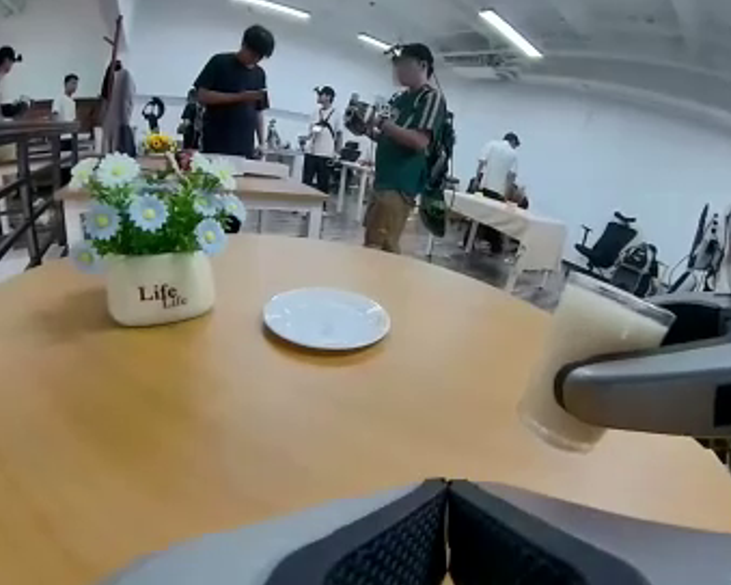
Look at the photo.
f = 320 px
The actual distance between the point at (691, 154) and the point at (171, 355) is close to 208.3 in.
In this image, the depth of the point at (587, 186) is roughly 155.2 in.
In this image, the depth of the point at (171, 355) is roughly 12.0 in.
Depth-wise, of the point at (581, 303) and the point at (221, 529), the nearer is the point at (581, 303).
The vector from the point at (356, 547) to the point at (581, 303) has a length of 4.9 in.
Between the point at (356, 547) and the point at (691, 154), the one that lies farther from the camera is the point at (691, 154).
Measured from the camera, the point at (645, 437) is 9.6 in away.
